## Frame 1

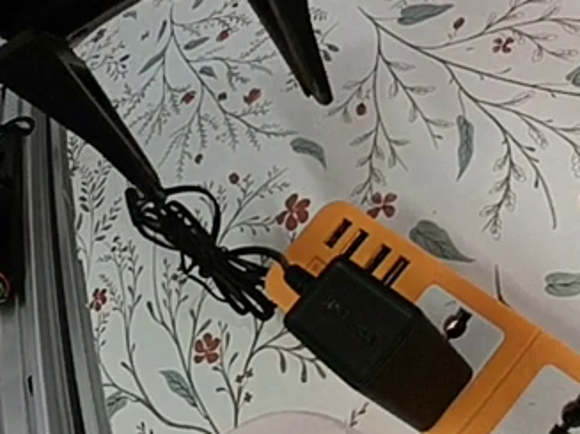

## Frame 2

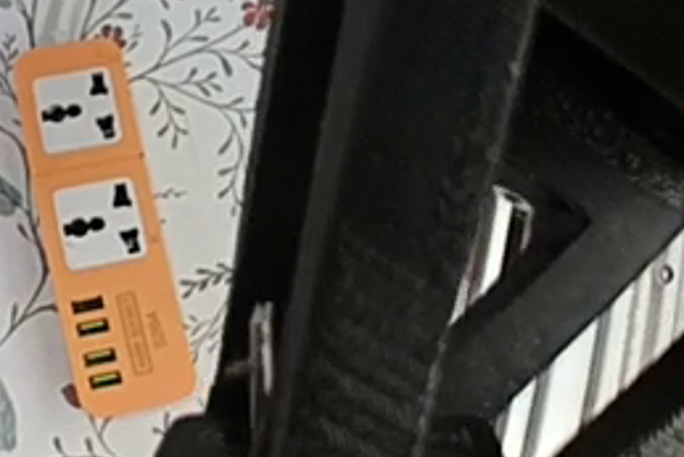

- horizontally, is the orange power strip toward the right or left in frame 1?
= right
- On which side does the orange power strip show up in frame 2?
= left
